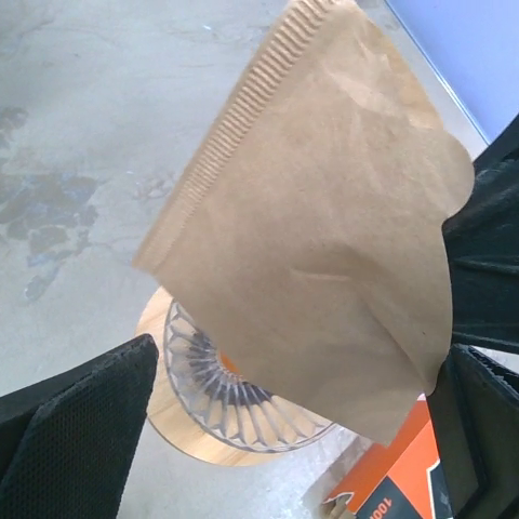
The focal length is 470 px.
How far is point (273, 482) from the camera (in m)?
0.382
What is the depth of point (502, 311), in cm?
12.5
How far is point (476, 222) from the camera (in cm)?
10.9
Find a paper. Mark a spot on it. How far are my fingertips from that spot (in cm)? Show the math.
Where the fingertips would meet: at (295, 340), depth ≈ 14.8 cm
Paper: at (292, 248), depth ≈ 11.0 cm
Forward = object depth − fingertip depth = 11.0 − 14.8 = -3.8 cm
Right of the fingertips ≈ 0.1 cm
Down from the fingertips ≈ -2.8 cm
Straight-line distance = √(forward² + right² + down²) = √((-3.8)² + 0.1² + (-2.8)²) = 4.7 cm
